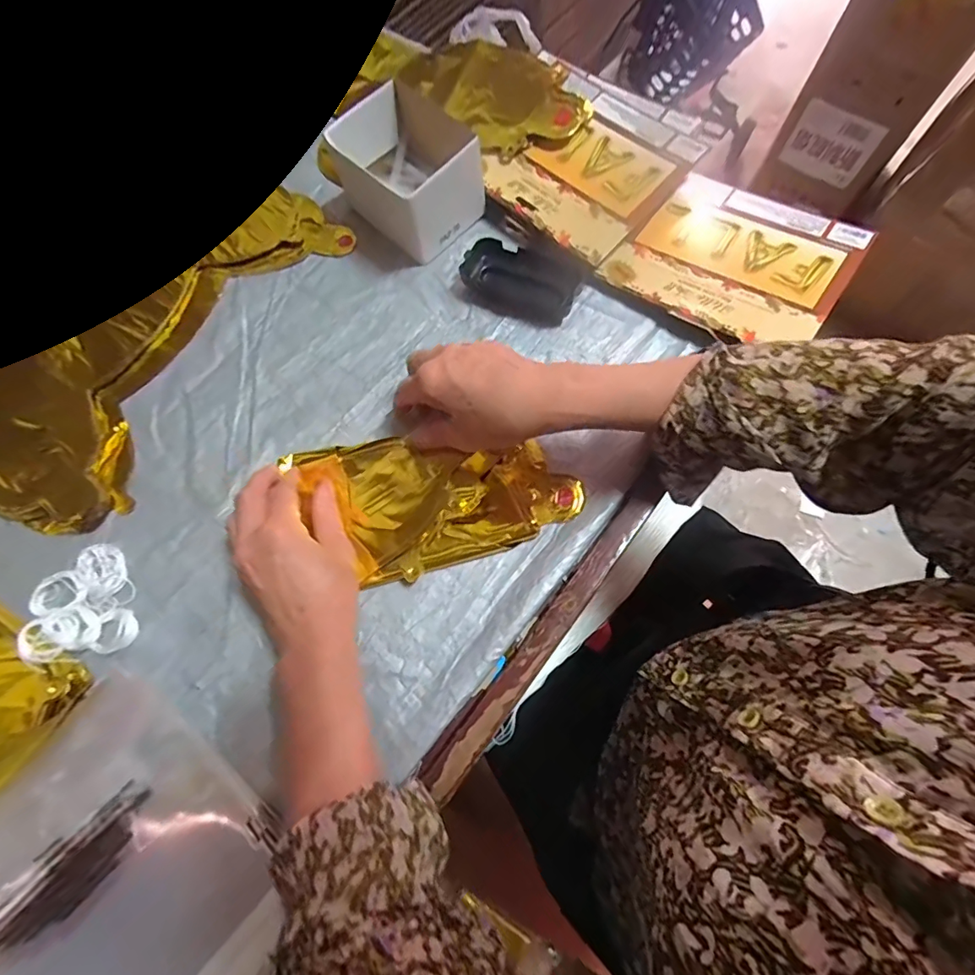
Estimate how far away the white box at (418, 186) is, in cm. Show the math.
Opposite edges: (351, 107), (470, 226)
Physical size: about 16.4 cm
Apparent size = sqrt((470 - 351)^2 + (226 - 107)^2) = 168 px
Focal length: about 470 px
Depth = focal length * physical size / apparent size = 470 * 16.4 / 168 = 45.9 cm
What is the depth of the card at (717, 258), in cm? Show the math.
Opposite edges: (615, 248), (826, 318)
Physical size: about 20.3 cm
Apparent size = sqrt((826 - 615)^2 + (318 - 248)^2) = 222 px
Depth = focal length * physical size / apparent size = 470 * 20.3 / 222 = 43.0 cm
